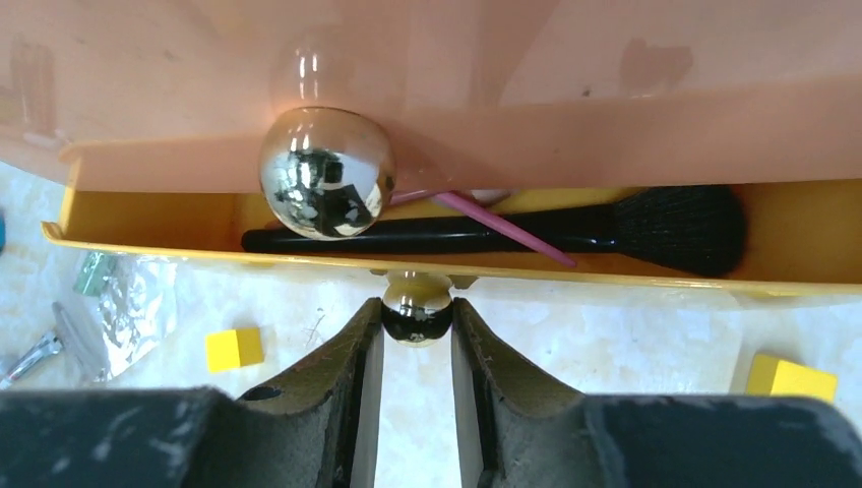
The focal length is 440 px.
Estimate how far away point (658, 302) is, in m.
0.250
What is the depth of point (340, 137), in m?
0.074
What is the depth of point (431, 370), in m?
0.277
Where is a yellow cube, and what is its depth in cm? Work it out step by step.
Location: (235, 346)
Edge pixels: (230, 331), (237, 367)
Apparent size = sqrt((237 - 230)^2 + (367 - 331)^2) = 37 px
Physical size: about 2.4 cm
Distance = focal length * physical size / apparent size = 440 * 2.4 / 37 = 28.5 cm
